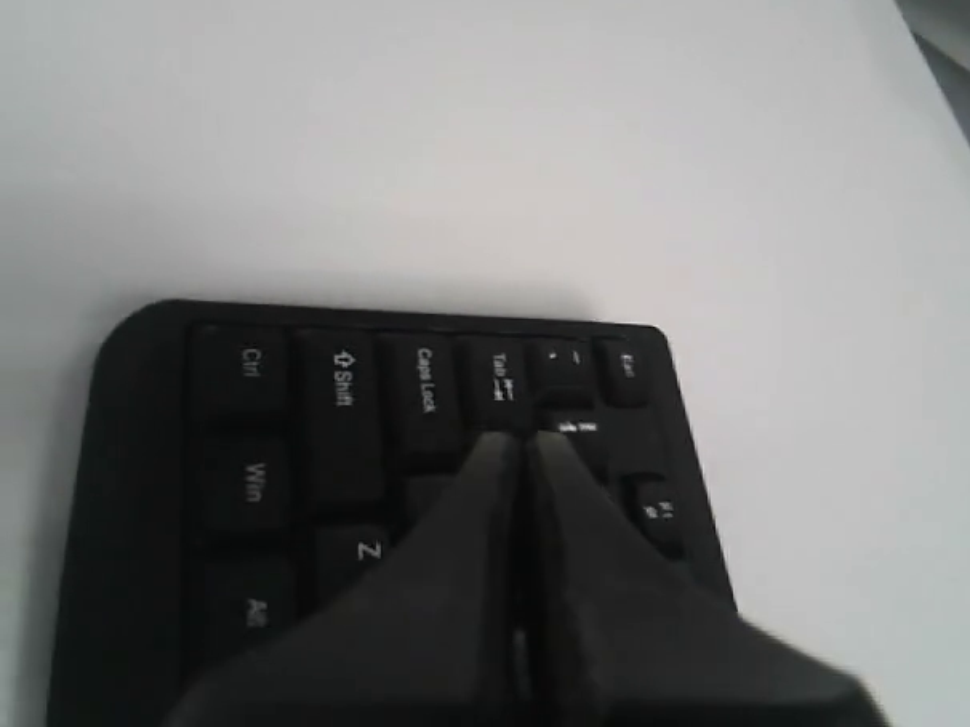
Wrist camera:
How far past the fingertips, in the pointing direction, is the keyboard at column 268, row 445?
A. 36 mm B. 24 mm
A. 36 mm
From the wrist camera, does the keyboard show up left or right of the gripper?
A. left B. right
A. left
What movement along the gripper's own three axes takes its tips to the key at column 336, row 359?
A. left: 38 mm, then up: 5 mm, then forward: 55 mm B. right: 38 mm, then up: 5 mm, then forward: 55 mm
A. left: 38 mm, then up: 5 mm, then forward: 55 mm
